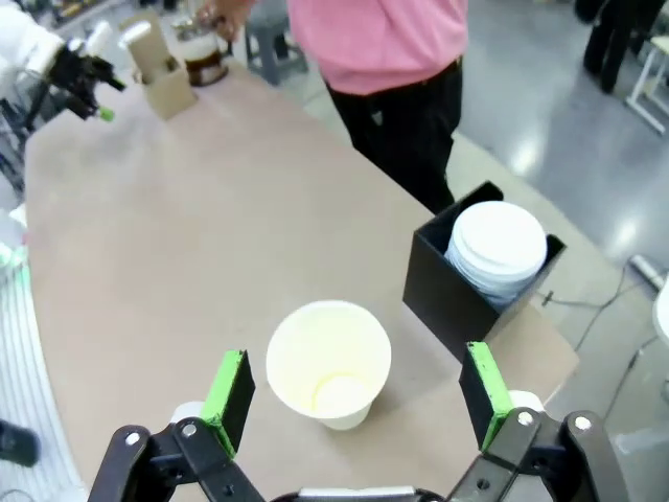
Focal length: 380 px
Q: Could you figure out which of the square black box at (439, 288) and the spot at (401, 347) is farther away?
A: The spot at (401, 347)
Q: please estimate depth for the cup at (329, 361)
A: Approximately 341 mm
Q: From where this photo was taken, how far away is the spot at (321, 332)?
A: Approximately 305 mm
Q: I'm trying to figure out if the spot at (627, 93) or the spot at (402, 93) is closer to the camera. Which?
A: The spot at (402, 93)
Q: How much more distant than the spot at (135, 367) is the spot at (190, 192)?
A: Approximately 154 mm
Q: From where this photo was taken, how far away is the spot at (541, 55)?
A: Approximately 2398 mm
